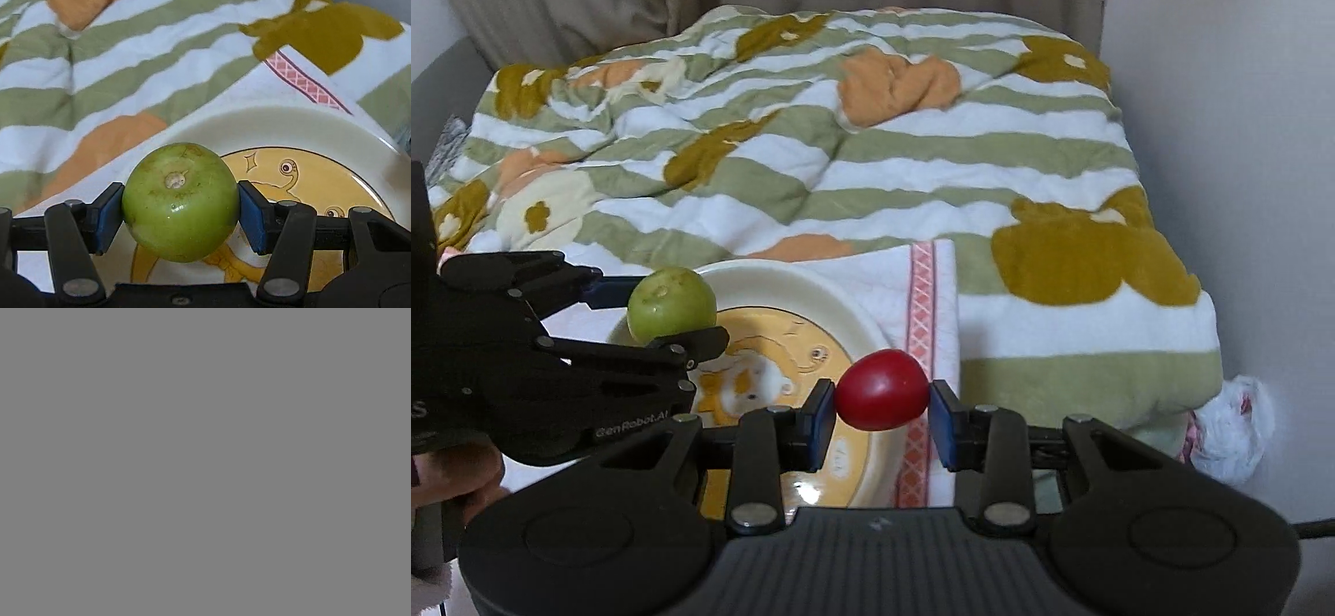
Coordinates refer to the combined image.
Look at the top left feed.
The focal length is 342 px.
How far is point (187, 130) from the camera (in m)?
0.201
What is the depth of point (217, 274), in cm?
17.3
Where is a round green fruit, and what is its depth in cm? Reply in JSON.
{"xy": [179, 201], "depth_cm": 12.4}
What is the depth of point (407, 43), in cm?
38.9
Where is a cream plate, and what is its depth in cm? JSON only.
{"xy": [308, 128], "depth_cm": 20.3}
